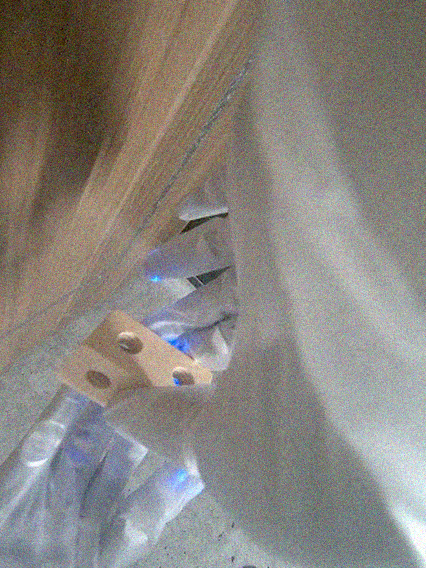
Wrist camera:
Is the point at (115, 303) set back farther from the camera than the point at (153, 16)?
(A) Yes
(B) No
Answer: (A) Yes
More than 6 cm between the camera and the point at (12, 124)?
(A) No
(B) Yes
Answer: (B) Yes
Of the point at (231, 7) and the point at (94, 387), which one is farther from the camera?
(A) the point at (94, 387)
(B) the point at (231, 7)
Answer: (B) the point at (231, 7)
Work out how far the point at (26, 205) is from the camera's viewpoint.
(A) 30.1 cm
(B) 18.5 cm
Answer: (B) 18.5 cm
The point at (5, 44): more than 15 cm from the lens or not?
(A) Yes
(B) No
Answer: (B) No
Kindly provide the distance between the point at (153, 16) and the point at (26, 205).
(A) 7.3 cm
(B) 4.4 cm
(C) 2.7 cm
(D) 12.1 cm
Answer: (D) 12.1 cm
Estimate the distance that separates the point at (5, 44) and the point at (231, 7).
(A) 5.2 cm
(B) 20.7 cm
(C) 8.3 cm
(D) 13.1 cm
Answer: (D) 13.1 cm
